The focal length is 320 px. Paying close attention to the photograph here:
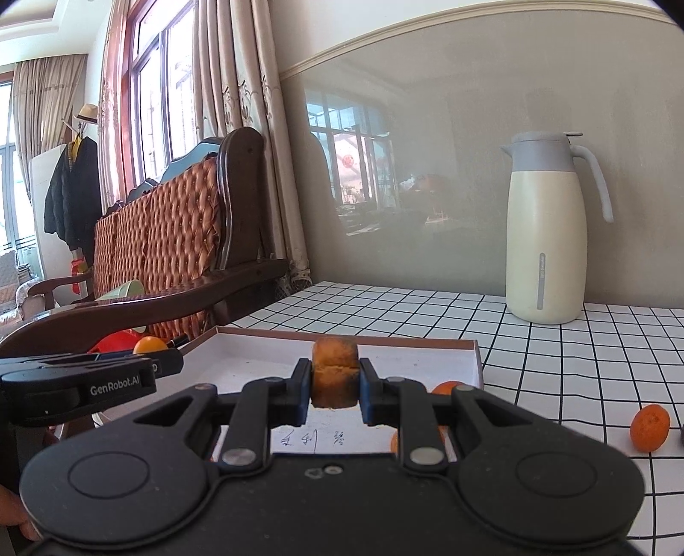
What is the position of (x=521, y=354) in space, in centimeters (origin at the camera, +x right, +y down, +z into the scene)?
(22.4, 7.5, 33.4)

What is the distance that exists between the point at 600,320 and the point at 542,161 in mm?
250

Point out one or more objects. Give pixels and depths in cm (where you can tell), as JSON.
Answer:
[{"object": "cream thermos jug", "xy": [547, 231], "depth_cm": 35.2}, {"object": "squashed brownish-orange fruit", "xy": [334, 377], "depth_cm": 12.5}, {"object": "small orange", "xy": [650, 428]}, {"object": "checked table", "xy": [577, 364], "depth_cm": 28.3}]

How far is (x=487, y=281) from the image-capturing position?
1.818 ft

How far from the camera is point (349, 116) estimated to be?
0.628m

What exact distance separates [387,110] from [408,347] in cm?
49.8

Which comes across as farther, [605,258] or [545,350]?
[605,258]

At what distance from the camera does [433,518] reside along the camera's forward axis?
4.1 centimetres

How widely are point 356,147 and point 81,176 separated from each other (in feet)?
6.951

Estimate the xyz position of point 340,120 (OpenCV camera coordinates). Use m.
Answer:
(0.011, -0.384, 0.643)

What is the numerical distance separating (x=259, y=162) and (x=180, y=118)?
927mm

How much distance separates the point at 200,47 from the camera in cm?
69.7

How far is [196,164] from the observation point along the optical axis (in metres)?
0.740

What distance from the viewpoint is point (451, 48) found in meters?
0.447

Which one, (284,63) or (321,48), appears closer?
(321,48)

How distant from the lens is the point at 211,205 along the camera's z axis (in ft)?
2.252

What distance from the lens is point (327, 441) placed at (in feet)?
0.826

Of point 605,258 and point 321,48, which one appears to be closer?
point 605,258
